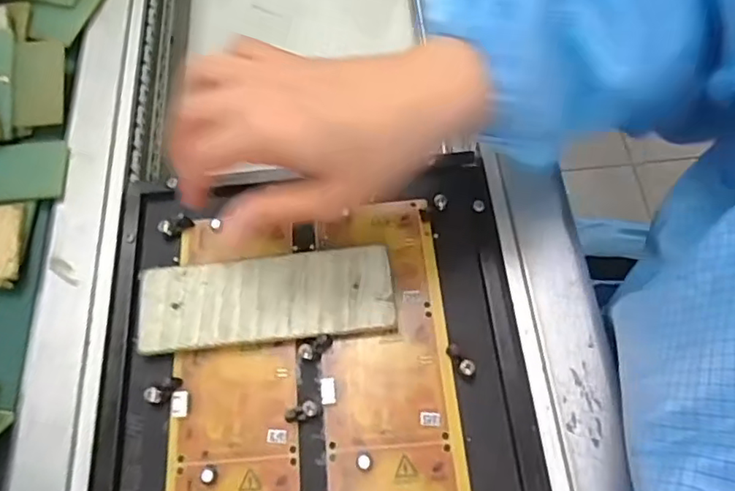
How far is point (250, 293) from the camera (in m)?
0.336
